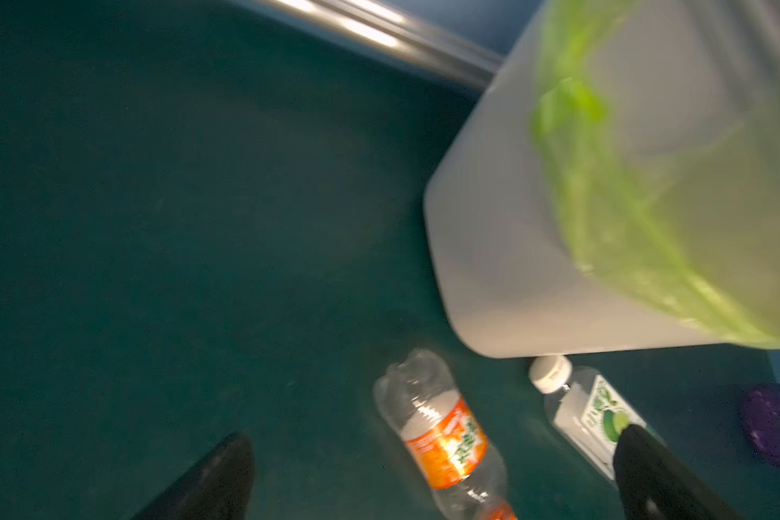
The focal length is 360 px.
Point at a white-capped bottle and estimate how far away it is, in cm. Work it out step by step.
Pixel: (588, 412)
Edge pixels: (561, 433), (611, 385)
Apparent size = sqrt((611 - 561)^2 + (433 - 385)^2) = 69 px
Actual size ≈ 6.8 cm
Depth = focal length * actual size / apparent size = 360 * 6.8 / 69 = 35.5 cm
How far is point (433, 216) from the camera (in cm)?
33.4
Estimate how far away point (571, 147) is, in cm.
16.1
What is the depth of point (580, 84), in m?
0.159
